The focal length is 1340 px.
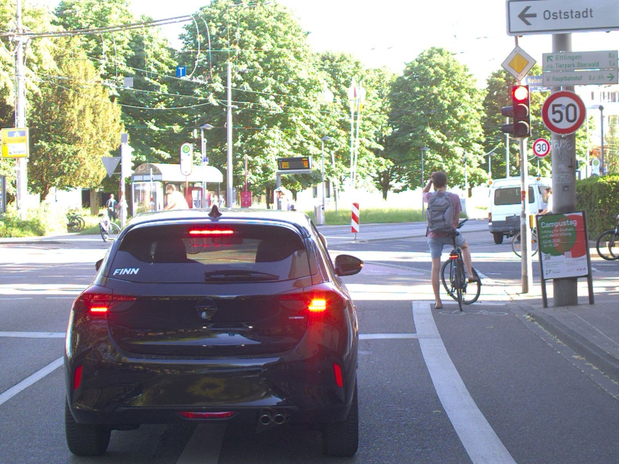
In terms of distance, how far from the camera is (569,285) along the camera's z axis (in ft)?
75.5

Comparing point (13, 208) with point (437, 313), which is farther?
point (13, 208)

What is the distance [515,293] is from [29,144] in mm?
37452

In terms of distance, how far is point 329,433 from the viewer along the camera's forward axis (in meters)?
7.59

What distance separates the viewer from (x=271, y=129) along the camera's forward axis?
77.1 meters

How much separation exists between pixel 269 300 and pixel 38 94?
56998 mm

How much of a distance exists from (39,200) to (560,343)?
44594 mm

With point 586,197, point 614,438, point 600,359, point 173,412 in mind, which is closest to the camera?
point 173,412

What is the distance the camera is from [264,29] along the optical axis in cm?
7495

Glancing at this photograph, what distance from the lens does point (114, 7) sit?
7533cm

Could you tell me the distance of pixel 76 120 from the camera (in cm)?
6305

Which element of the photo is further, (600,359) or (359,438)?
(600,359)

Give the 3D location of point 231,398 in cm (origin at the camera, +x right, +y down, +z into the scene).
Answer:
(-42, 90, 723)

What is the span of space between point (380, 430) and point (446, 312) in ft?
29.4

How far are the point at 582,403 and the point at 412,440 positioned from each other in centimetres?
202

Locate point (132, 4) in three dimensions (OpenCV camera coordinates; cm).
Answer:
(-1017, -1306, 7679)

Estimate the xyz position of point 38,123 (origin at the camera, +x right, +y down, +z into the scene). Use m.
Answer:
(-11.33, -4.52, 55.77)

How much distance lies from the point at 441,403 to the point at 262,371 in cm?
295

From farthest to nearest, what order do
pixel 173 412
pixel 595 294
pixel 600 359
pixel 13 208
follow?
pixel 13 208 → pixel 595 294 → pixel 600 359 → pixel 173 412

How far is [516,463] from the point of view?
7762 millimetres

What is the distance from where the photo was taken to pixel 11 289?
71.7ft

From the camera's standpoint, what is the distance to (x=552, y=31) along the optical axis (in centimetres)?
1776

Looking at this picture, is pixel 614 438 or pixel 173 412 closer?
pixel 173 412
